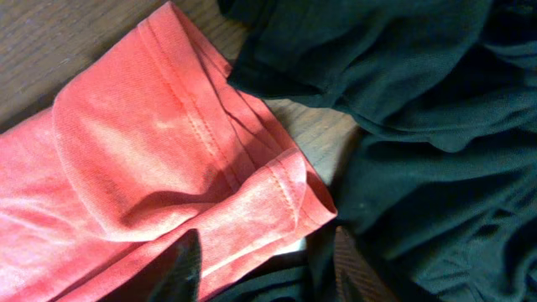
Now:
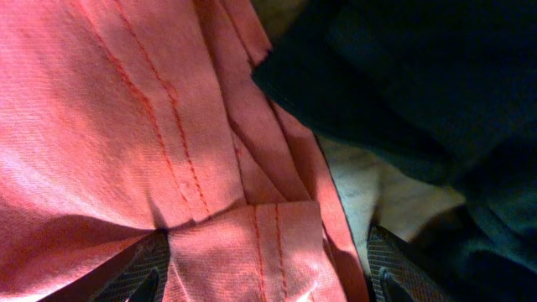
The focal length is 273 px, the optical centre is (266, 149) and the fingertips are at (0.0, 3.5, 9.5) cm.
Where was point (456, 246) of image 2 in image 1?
[359, 144]
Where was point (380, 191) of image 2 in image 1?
[312, 128]
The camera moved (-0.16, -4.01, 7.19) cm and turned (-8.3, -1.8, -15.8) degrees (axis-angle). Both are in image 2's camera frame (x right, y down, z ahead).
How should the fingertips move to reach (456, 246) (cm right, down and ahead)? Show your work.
Match in image 1: (359, 144)
Lens distortion: small
Corrected for the turn = (359, 144) rotated by (8.3, 1.8, 15.8) degrees = (372, 132)
Parallax in y = 132 - 246 = -114 px
Pixels from centre = 132 - 149 = -17 px
Depth = (focal length * move down - pixels from centre * move ahead) / parallax = (273 * (-4.01) - (-17) * 7.19) / (-114) = (-1094.73 - (-122.23)) / (-114) = -972.5 / (-114) = 8.5 cm
Right of the camera = (x - centre x) * depth / focal length = (456 - 266) * 8.5 / 273 = 5.9 cm
Down from the camera = (y - centre y) * depth / focal length = (246 - 149) * 8.5 / 273 = 3.0 cm
From the fingertips = (right, down, depth) - fingertips = (5.9, 3.0, 8.5) - (0.0, 3.5, 9.5) = (5.9, -0.5, -1.0) cm
Is that point where the fingertips would close? no
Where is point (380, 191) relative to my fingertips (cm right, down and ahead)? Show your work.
Match in image 1: (312, 128)
Lens distortion: small
Corrected for the turn = (312, 128) rotated by (8.3, 1.8, 15.8) degrees = (331, 103)
Parallax in y = 103 - 191 = -88 px
Pixels from centre = 103 - 149 = -46 px
Depth = (focal length * move down - pixels from centre * move ahead) / parallax = (273 * (-4.01) - (-46) * 7.19) / (-88) = (-1094.73 - (-330.74)) / (-88) = -763.99 / (-88) = 8.7 cm
Right of the camera = (x - centre x) * depth / focal length = (380 - 266) * 8.7 / 273 = 3.6 cm
Down from the camera = (y - centre y) * depth / focal length = (191 - 149) * 8.7 / 273 = 1.3 cm
From the fingertips = (right, down, depth) - fingertips = (3.6, 1.3, 8.7) - (0.0, 3.5, 9.5) = (3.6, -2.2, -0.8) cm
Is that point where the fingertips would close? no
